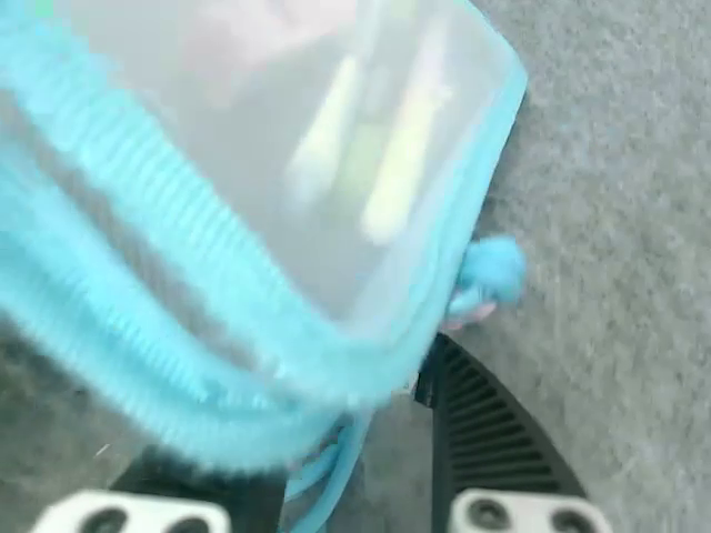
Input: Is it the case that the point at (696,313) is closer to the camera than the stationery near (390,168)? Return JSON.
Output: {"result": false}
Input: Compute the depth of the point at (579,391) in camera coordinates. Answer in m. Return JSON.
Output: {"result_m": 0.190}
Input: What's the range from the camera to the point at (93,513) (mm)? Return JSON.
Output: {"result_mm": 72}
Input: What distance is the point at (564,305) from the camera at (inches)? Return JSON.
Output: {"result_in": 8.1}
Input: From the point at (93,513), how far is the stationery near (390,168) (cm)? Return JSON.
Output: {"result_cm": 13.6}
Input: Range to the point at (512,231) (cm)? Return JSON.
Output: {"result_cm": 21.2}
